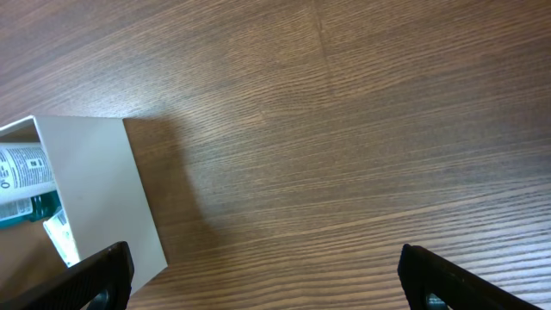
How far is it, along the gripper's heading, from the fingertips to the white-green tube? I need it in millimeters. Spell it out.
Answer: one hundred forty-six millimetres
